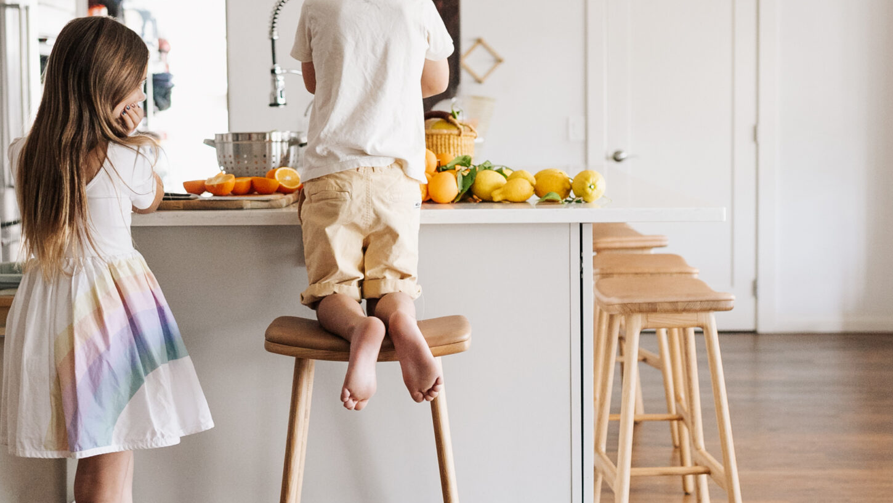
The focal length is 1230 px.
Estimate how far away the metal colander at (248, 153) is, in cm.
260.9
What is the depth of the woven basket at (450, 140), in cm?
269.5
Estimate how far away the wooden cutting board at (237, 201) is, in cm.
243.0
